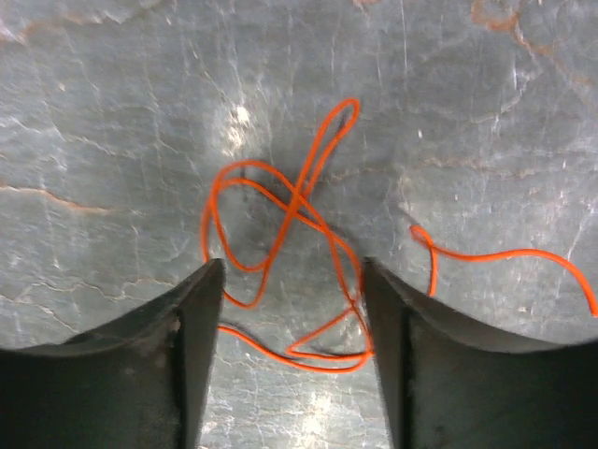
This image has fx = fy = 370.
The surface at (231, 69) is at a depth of 0.137m.
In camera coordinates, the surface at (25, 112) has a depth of 0.148m.
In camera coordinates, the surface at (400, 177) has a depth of 0.143m.
